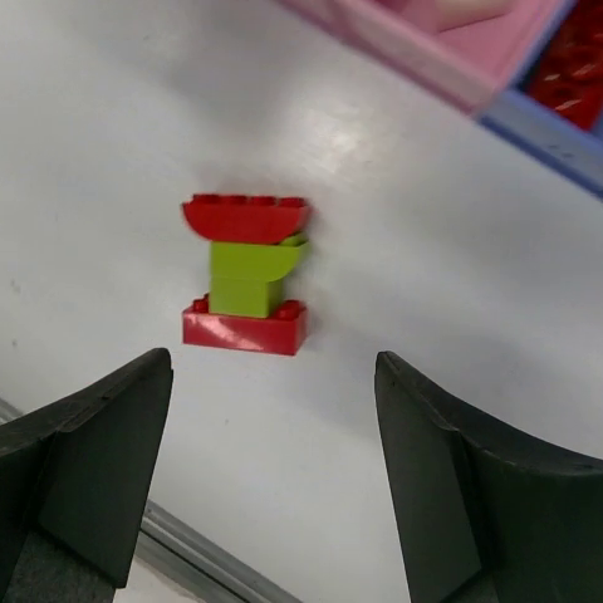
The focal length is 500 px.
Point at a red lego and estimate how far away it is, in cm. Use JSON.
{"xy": [280, 333], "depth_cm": 25.7}
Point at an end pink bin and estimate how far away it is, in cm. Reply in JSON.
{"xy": [464, 63], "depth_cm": 17.2}
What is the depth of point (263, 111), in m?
0.264
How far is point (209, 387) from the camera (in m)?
0.308
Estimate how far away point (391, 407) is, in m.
0.124
